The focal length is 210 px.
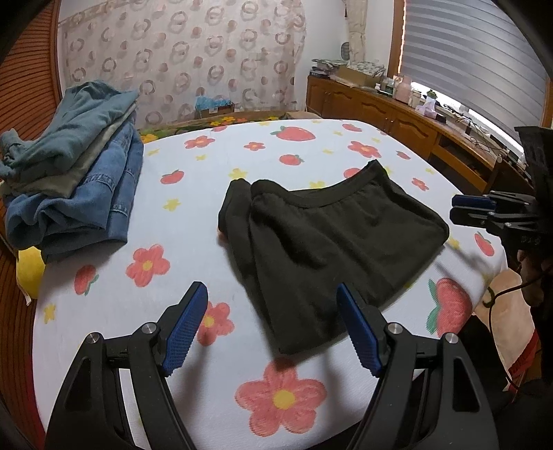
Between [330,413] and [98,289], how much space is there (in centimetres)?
19.9

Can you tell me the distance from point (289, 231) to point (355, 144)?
0.290 metres

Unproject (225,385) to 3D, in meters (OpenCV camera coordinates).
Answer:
(-0.027, 0.091, 0.104)

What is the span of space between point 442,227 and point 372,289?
0.126 m

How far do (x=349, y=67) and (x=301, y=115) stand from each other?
0.755m

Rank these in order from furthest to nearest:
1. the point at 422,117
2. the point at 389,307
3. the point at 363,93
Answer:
the point at 363,93
the point at 422,117
the point at 389,307

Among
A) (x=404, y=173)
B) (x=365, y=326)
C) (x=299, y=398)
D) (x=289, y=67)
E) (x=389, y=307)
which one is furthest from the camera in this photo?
(x=289, y=67)

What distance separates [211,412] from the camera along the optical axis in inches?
3.56

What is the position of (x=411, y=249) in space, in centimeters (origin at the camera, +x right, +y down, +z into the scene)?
(12.7, 1.4, 16.3)

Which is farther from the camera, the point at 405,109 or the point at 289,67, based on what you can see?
the point at 289,67

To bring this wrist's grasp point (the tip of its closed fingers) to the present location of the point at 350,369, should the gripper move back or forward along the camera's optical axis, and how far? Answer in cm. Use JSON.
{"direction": "back", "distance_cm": 1.9}

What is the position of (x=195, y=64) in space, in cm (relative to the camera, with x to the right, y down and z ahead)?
(-61.7, -138.2, 126.2)

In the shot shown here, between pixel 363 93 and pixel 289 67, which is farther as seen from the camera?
pixel 289 67

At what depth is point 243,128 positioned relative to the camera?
36.1 centimetres

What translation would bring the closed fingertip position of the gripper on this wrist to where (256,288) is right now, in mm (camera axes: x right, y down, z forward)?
(-10, 3, 17)

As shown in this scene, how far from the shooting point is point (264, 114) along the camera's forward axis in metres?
1.243

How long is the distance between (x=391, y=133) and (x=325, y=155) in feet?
4.144

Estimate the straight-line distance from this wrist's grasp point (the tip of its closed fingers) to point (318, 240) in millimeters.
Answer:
49

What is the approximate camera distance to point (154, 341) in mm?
66

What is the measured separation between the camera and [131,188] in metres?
0.206

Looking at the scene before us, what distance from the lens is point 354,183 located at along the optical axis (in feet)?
0.690

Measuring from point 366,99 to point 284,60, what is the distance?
84.0 cm

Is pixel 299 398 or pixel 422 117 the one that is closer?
pixel 299 398

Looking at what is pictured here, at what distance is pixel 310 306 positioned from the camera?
4.73 inches

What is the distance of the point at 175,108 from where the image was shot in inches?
57.88

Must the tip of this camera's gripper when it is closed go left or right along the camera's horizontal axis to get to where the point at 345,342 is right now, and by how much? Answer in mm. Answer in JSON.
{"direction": "right", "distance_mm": 50}

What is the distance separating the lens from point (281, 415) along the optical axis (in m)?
0.092
